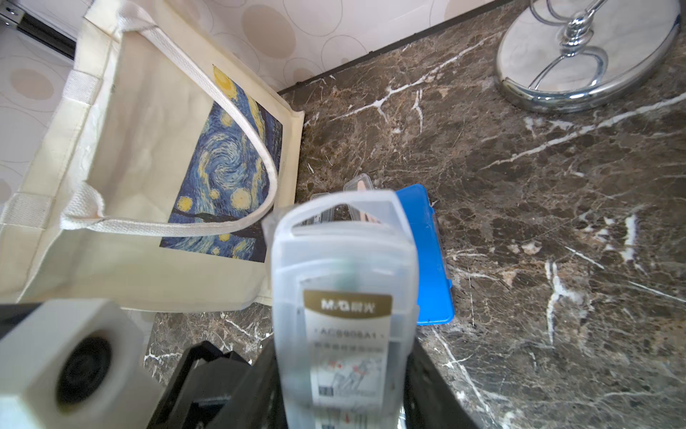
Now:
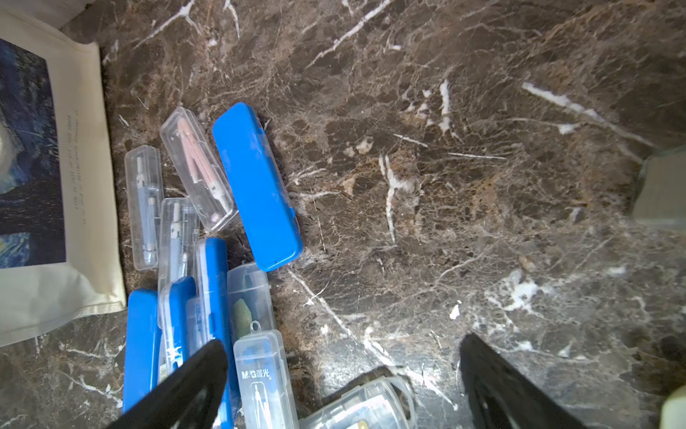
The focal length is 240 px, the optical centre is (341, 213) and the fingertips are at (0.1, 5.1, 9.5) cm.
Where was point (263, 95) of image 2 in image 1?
[434, 180]
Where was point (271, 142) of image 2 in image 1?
[436, 219]
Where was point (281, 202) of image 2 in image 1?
[443, 273]
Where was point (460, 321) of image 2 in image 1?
out of view
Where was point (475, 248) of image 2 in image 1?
[653, 384]
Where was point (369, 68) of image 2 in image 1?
[546, 184]
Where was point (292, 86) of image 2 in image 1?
[464, 180]
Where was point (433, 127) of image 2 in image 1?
[613, 253]
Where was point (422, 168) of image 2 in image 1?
[595, 286]
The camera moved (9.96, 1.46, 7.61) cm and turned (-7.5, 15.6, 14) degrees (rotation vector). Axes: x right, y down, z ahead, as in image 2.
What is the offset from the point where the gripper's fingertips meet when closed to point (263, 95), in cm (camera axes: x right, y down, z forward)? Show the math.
In image 1: (434, 180)
Lens distortion: small
Corrected for the turn = (434, 180) rotated by (7.5, -15.6, -14) degrees = (353, 137)
Shift in x = 353 - 263 = 90 px
Pixels from centre = 353 - 341 = 12 px
Depth = (focal length × move right - pixels from centre × move ahead) / shift = (240 × 9.96 - 12 × 7.61) / 90 = (2390.4 - 91.32) / 90 = 2299.08 / 90 = 25.5 cm
Right of the camera ≈ -8.4 cm
Down from the camera ≈ -11.6 cm
From the fingertips = (right, down, depth) - fingertips = (-8.4, -11.6, 25.5) - (0.1, 5.1, 9.5) = (-8.5, -16.7, 16.0) cm
Between the fingers? no
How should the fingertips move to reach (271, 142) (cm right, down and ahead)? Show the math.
In image 1: (436, 219)
Lens distortion: small
Corrected for the turn = (436, 219) rotated by (7.5, -15.6, -14) degrees = (362, 174)
Shift in x = 362 - 271 = 91 px
Pixels from centre = 362 - 341 = 21 px
Depth = (focal length × move right - pixels from centre × move ahead) / shift = (240 × 9.96 - 21 × 7.61) / 91 = (2390.4 - 159.81) / 91 = 2230.59 / 91 = 24.5 cm
Right of the camera ≈ -7.2 cm
Down from the camera ≈ -6.8 cm
From the fingertips = (right, down, depth) - fingertips = (-7.2, -6.8, 24.5) - (0.1, 5.1, 9.5) = (-7.3, -11.9, 15.0) cm
Between the fingers? no
